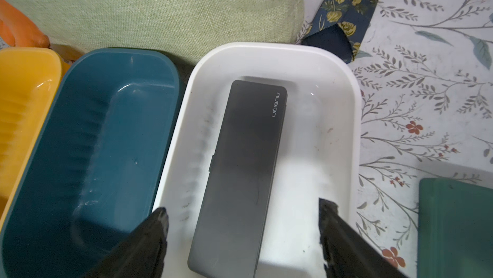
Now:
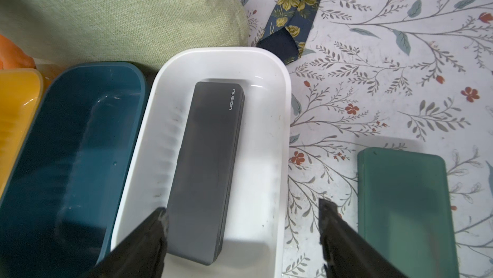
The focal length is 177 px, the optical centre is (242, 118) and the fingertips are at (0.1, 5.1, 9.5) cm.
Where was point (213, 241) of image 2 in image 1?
[250, 264]
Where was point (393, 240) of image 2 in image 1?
out of view
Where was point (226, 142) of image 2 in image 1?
[267, 154]
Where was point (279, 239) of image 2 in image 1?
out of view
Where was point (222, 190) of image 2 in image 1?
[263, 207]
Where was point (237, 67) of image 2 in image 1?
[284, 67]
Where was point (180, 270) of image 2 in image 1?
out of view
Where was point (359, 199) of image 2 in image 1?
[421, 234]
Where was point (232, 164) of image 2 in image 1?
[271, 178]
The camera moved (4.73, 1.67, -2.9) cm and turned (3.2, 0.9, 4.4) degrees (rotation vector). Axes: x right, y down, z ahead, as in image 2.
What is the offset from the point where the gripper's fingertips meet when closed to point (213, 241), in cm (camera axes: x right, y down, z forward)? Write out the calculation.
Same point in image 1: (250, 264)
Lens distortion: small
Corrected for the turn = (250, 264) rotated by (-3.2, -0.9, -4.4) degrees = (260, 280)
Shift in x = 260 - 213 = 47 px
Pixels from centre = 260 - 242 = 18 px
Depth = (focal length * move right - pixels from centre * move ahead) / shift = (177 * 4.73 - 18 * (-2.9)) / 47 = (837.21 - (-52.2)) / 47 = 889.41 / 47 = 18.9 cm
Right of the camera: about -3.1 cm
Down from the camera: about 12.2 cm
From the fingertips = (right, down, depth) - fingertips = (-3.1, 12.2, 18.9) - (0.1, 5.1, 9.5) = (-3.2, 7.1, 9.4) cm
Would closing now pinch that exact spot? no
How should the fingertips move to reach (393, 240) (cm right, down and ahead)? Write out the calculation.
Same point in image 1: out of view, so can't triangulate
Depth by eye: about 17.0 cm
Right of the camera: about 14.5 cm
Down from the camera: about 11.0 cm
From the fingertips = (right, down, depth) - fingertips = (14.5, 11.0, 17.0) - (0.1, 5.1, 9.5) = (14.4, 5.9, 7.5) cm
Would closing now pinch that exact spot? no
